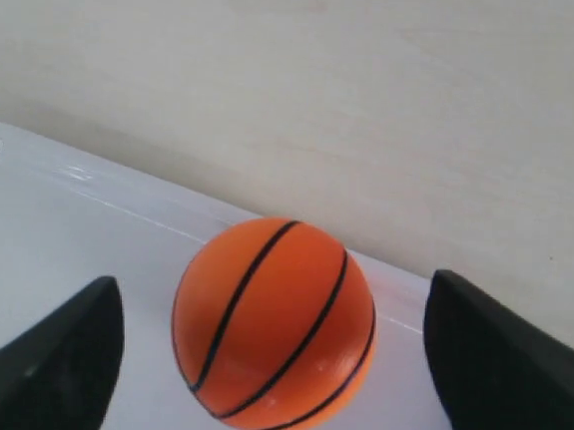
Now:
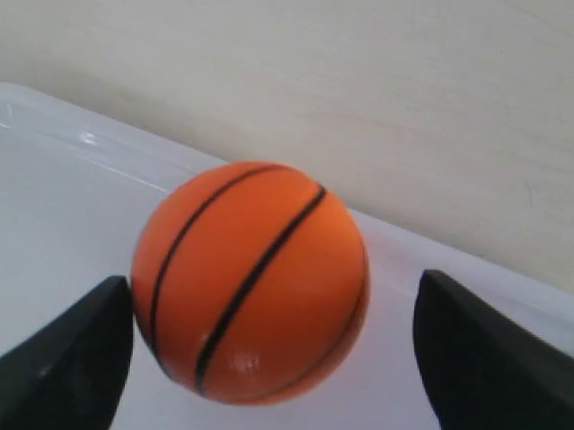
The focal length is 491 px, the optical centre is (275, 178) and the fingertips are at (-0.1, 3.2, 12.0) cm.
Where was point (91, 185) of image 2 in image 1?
[81, 214]
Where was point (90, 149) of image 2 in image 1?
[81, 183]
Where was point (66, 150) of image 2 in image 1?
[58, 184]
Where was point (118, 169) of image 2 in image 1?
[105, 200]
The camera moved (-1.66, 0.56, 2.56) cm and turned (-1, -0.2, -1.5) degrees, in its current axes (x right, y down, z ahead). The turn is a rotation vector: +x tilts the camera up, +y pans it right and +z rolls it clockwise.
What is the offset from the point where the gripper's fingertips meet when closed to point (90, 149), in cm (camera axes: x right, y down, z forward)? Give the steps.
Match in image 1: (81, 183)
Lens distortion: small, but the parallax is too slight for a reliable depth
Estimated depth ≈ 18.1 cm
Right of the camera = (x − centre x) × depth / focal length = (90 − 275) × 18.1 / 491 = -6.8 cm
Down from the camera = (y − centre y) × depth / focal length = (149 − 178) × 18.1 / 491 = -1.1 cm
Offset = (right, down, depth) − fingertips = (-6.8, -1.1, 18.1) − (-0.1, 3.2, 12.0) = (-6.7, -4.3, 6.1) cm
If I closed now, would that point be between the fingertips? no
